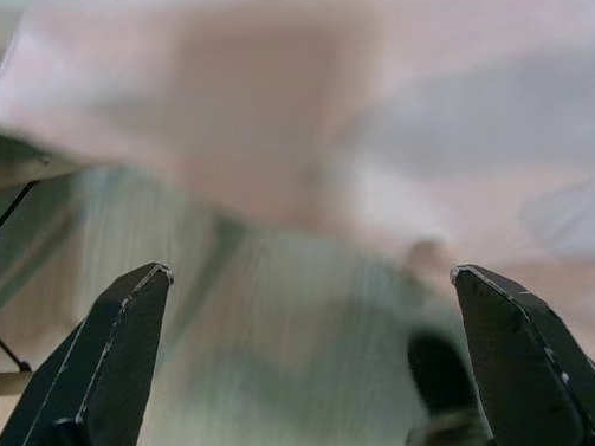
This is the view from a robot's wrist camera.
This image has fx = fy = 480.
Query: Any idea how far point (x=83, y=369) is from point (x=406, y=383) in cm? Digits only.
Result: 59.6
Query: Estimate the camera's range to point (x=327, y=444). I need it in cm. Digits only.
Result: 64.2
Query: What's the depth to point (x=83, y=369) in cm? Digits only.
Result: 7.1
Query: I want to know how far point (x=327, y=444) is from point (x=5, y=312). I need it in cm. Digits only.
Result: 55.3
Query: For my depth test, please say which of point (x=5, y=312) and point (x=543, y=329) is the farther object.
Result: point (x=5, y=312)
